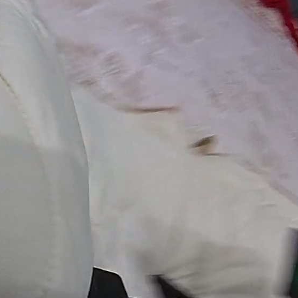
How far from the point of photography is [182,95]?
0.50m

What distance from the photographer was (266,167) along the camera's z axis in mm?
558

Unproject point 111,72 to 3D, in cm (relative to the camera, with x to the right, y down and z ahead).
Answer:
(-4.5, -9.8, 41.8)

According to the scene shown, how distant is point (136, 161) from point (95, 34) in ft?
0.77

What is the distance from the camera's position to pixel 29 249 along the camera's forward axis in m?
0.07

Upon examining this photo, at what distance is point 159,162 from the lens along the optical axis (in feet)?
1.06

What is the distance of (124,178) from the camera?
0.28m

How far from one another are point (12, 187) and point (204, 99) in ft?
1.61

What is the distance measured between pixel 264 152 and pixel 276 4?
49.68 inches

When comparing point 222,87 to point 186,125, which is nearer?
point 186,125

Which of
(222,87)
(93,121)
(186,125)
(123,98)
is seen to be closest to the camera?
(93,121)

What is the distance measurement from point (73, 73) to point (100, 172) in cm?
15.2

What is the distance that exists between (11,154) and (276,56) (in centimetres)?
131.0

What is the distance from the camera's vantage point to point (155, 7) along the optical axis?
2.164 feet

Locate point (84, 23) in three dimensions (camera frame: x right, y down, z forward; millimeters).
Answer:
(-85, -183, 450)

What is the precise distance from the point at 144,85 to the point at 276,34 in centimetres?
137.2

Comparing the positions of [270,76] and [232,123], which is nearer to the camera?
[232,123]

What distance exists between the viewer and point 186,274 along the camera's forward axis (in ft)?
0.91

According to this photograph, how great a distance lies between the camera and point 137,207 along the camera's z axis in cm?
27.5

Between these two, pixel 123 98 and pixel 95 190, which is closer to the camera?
pixel 95 190

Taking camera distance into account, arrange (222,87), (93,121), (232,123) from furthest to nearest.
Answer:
(222,87) > (232,123) > (93,121)

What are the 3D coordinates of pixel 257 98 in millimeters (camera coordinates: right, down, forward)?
(259, -114, 732)

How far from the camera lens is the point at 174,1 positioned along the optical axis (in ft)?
2.55
